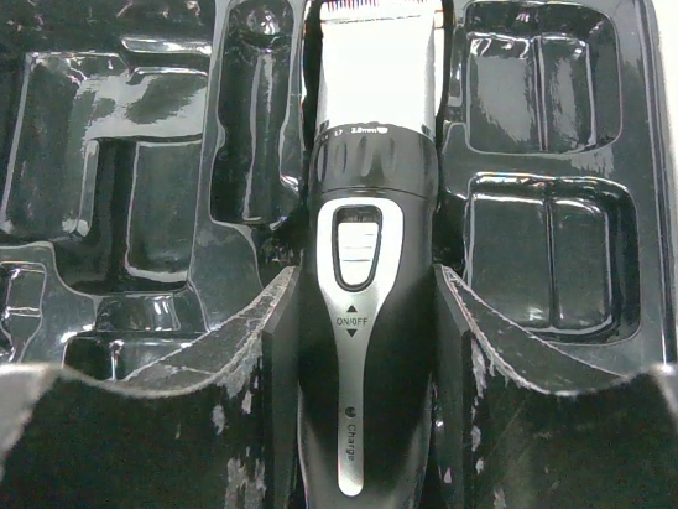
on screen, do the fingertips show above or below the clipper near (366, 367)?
Above

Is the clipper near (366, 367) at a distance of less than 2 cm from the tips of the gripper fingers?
No

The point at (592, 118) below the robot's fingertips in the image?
No

